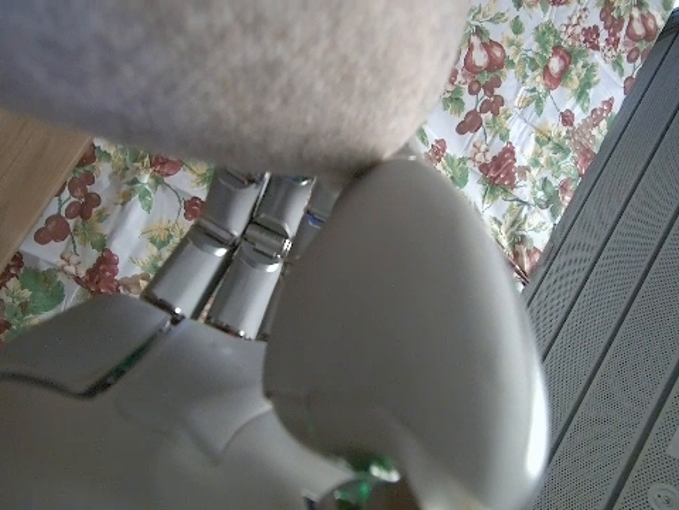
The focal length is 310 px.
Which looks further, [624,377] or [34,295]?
[624,377]

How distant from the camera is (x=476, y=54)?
69.5 centimetres

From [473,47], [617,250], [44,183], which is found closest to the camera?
[44,183]

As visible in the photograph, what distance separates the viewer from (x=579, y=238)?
1.594m

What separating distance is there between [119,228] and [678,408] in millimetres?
1512

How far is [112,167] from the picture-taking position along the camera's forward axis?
53.5 cm

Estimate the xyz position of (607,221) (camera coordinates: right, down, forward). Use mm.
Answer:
(1224, -139, 1522)

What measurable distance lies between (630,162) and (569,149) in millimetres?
1250

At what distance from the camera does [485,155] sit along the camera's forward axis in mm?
710

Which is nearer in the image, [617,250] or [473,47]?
[473,47]

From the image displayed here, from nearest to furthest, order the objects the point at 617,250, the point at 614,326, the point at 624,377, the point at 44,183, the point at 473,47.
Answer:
the point at 44,183 < the point at 473,47 < the point at 624,377 < the point at 614,326 < the point at 617,250

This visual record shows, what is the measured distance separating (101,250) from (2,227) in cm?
12.5

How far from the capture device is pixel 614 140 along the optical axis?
1.761m

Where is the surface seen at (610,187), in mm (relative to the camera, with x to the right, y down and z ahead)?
(1308, -299, 1614)

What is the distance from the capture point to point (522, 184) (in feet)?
2.372

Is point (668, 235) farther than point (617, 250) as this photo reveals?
No

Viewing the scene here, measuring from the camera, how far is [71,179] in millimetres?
521

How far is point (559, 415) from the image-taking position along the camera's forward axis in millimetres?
1203

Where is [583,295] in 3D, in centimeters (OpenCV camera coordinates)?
(104.0, 16.2, 140.8)

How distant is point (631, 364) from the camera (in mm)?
1125

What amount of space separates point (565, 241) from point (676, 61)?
1.037m

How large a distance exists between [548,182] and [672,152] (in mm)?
1255

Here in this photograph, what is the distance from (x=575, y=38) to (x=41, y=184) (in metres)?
1.085
